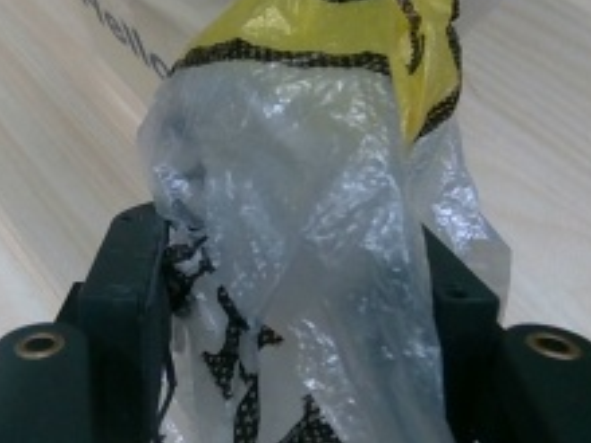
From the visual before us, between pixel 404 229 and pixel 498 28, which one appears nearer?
pixel 404 229

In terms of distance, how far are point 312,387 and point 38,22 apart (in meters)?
0.301

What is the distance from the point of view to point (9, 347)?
65 millimetres

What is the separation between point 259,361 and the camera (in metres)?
0.077

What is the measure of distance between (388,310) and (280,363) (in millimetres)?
15

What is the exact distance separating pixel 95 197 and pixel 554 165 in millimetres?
210

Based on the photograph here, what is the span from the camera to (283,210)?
79mm

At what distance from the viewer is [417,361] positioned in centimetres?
7.5

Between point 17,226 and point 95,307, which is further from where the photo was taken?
point 17,226

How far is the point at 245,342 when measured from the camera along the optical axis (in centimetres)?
7.8

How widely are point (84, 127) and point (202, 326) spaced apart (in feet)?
0.729

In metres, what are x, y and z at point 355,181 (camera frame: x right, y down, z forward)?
(0.008, -0.005, 0.079)

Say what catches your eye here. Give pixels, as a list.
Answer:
- crumpled clear plastic bag [312, 277]

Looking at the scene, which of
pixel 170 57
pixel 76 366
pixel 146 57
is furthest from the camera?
pixel 146 57

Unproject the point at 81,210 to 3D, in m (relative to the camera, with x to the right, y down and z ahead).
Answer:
(-0.098, -0.005, 0.257)

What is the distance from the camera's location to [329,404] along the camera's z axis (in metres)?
0.074

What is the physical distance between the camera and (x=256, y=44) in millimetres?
87

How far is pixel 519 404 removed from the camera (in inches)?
2.64
